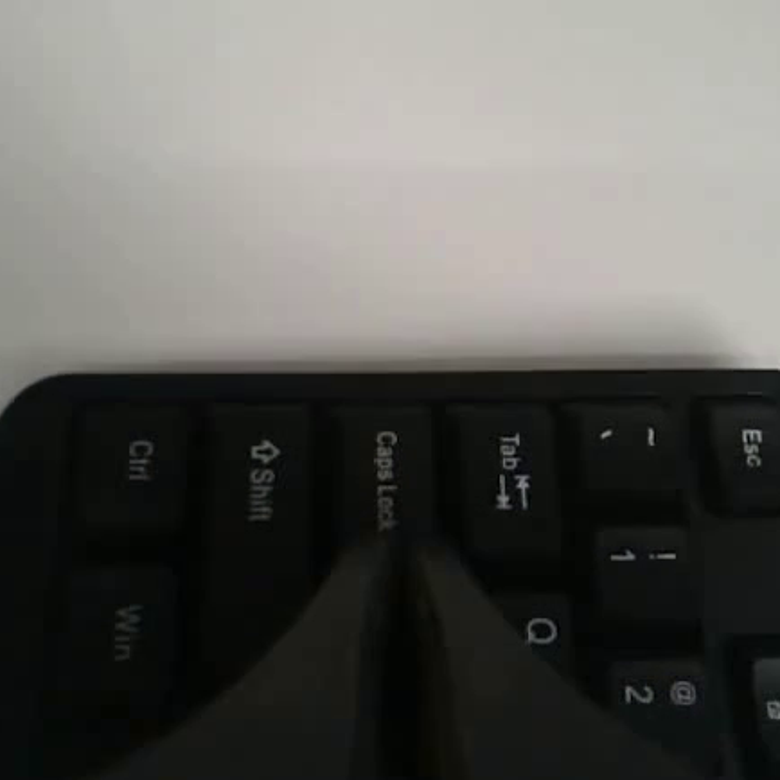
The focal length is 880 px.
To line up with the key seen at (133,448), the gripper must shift left.
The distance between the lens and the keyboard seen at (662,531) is 13 centimeters.
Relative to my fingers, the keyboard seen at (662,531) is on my right.
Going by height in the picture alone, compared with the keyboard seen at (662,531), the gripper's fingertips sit lower.
